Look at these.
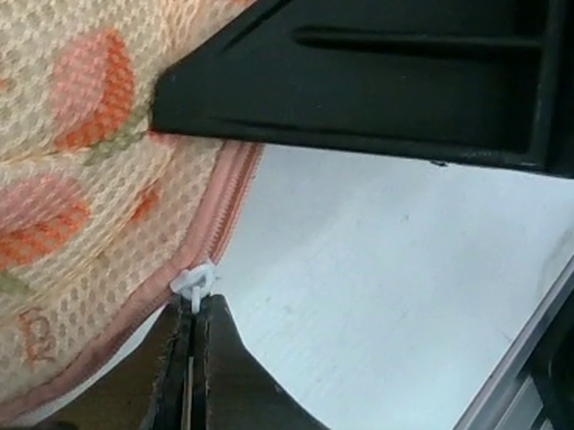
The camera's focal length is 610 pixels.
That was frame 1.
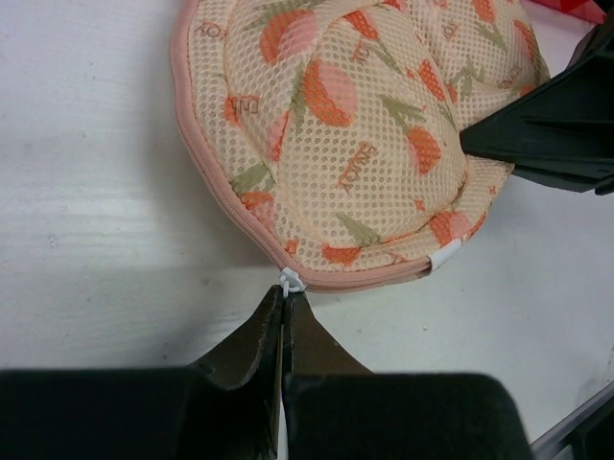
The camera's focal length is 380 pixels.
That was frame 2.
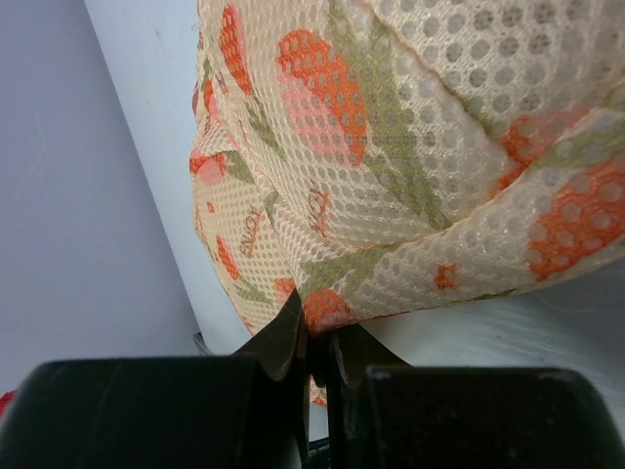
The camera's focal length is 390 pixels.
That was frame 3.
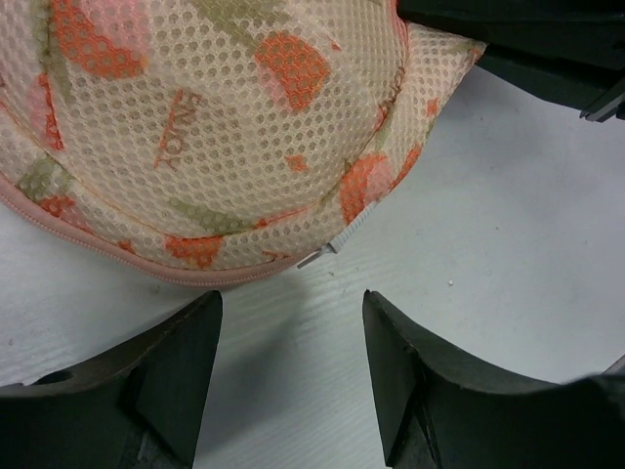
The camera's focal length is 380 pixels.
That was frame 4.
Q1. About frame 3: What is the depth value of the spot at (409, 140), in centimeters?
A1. 7.8 centimeters

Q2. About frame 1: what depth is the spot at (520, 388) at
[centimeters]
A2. 31.1 centimeters

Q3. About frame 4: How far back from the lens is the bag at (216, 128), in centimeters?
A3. 11.2 centimeters

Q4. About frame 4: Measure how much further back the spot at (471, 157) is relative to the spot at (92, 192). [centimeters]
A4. 11.2 centimeters

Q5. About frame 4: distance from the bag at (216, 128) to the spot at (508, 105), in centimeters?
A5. 20.3 centimeters

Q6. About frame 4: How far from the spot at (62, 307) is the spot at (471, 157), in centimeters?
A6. 21.1 centimeters

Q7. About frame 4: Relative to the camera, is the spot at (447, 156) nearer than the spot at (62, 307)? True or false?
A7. False

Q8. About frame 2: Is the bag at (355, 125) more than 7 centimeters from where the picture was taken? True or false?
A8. True

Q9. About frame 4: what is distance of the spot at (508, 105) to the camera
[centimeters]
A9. 23.8 centimeters

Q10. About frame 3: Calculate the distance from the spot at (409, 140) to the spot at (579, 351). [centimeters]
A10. 9.1 centimeters

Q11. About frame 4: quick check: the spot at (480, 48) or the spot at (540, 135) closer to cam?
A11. The spot at (480, 48)

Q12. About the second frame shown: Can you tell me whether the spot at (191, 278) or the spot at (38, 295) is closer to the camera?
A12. The spot at (38, 295)

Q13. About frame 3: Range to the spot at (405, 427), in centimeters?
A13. 3.0 centimeters

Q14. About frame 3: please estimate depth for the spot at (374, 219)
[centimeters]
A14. 9.3 centimeters

